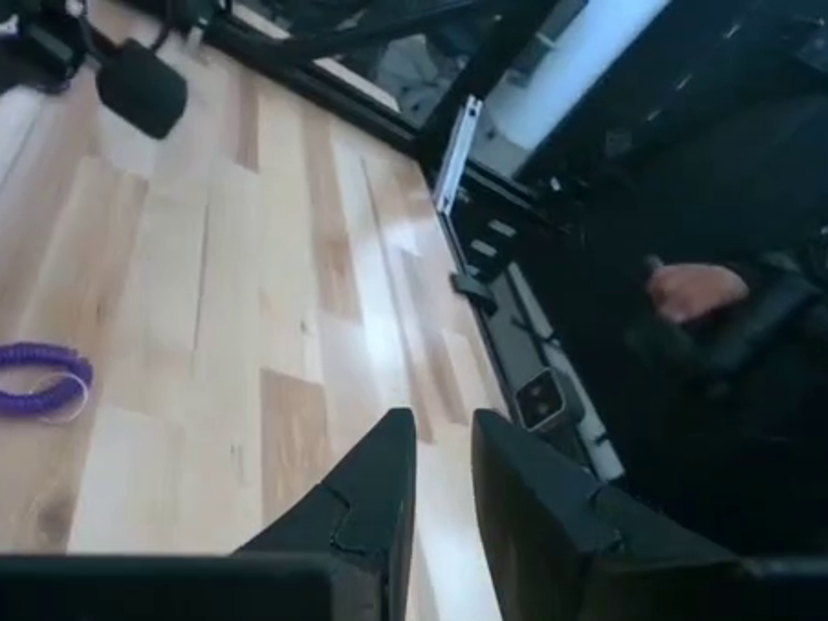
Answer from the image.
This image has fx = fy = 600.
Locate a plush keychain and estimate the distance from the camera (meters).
I don't see any plush keychain in this image.

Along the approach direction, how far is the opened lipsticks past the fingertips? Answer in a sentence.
I can't tell, because I don't see any opened lipsticks.

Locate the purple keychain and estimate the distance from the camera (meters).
(19, 380), 0.284 metres

